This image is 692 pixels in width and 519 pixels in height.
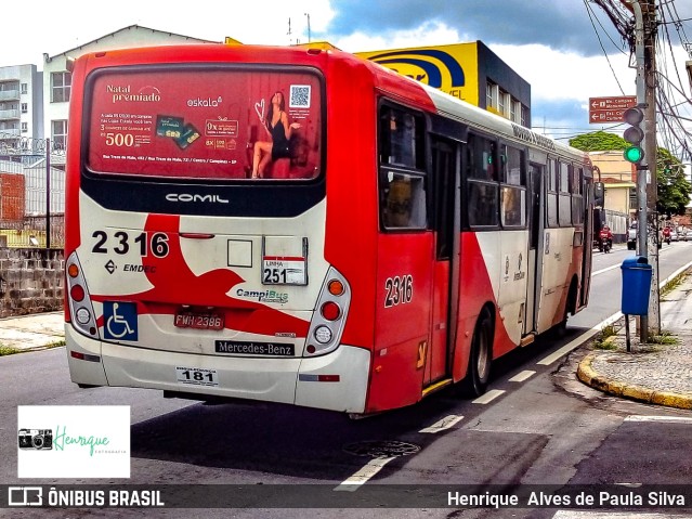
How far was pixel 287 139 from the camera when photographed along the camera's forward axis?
23.5ft

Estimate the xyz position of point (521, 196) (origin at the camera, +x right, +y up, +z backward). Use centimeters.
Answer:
(214, 76, -1176)

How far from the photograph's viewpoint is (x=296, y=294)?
7059mm

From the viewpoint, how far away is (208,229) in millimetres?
7278

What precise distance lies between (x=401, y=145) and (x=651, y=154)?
8628 mm

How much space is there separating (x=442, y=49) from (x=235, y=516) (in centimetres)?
3048

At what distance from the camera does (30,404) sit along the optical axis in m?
9.60

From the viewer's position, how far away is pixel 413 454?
7738 mm

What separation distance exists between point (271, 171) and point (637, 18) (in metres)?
9.35

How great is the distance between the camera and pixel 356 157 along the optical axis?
7.08 m

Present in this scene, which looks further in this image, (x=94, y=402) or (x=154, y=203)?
(x=94, y=402)

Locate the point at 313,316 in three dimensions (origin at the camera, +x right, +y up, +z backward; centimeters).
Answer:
(-24, -42, -703)

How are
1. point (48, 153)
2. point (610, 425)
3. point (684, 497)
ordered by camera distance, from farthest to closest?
point (48, 153)
point (610, 425)
point (684, 497)

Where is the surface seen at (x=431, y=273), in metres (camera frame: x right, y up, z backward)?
(0.76, -0.12, -8.55)

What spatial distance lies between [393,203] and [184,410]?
320 centimetres

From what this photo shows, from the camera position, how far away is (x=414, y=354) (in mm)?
8117

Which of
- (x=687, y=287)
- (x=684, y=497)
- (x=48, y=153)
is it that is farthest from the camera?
(x=687, y=287)

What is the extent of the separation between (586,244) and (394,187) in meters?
9.59

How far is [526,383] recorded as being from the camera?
1166 centimetres

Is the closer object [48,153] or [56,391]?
[56,391]

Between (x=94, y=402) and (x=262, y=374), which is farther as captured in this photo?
(x=94, y=402)

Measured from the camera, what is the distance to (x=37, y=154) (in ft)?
65.8

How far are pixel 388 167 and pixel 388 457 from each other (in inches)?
89.8
